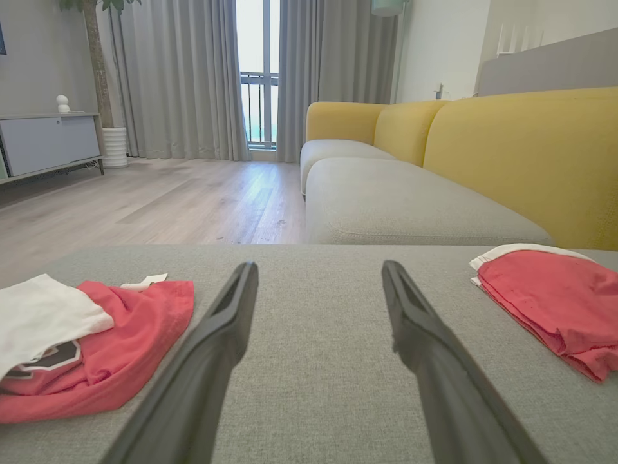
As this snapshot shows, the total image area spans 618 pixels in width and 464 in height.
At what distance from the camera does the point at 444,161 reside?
144.2 centimetres

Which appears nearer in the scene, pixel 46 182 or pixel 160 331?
pixel 160 331

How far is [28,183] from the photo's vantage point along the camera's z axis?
2343 millimetres

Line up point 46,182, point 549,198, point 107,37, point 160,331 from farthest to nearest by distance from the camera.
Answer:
1. point 107,37
2. point 46,182
3. point 549,198
4. point 160,331

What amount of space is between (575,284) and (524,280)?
0.04m

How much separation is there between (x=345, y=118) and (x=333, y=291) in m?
2.68

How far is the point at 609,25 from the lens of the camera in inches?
47.69

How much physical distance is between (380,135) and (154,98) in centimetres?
258.8

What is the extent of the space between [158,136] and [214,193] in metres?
1.92

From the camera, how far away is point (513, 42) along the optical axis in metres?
1.65

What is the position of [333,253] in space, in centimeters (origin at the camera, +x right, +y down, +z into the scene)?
(3.5, 3.2, 45.9)

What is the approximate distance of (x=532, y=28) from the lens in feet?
5.31

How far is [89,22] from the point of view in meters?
2.69

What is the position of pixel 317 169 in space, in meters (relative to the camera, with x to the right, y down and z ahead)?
(0.037, -0.282, 1.431)

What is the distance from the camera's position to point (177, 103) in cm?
359.0

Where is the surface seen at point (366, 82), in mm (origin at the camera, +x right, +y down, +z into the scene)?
(645, -1672, 3554)

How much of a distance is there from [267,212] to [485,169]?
1203 millimetres

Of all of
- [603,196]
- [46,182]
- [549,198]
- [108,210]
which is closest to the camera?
[603,196]

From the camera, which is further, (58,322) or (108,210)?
(108,210)

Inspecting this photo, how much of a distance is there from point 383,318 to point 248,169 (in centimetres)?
313.1

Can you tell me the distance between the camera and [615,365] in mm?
230

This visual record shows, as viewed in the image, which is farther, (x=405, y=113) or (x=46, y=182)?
(x=46, y=182)

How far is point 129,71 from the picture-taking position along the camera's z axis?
3431 millimetres
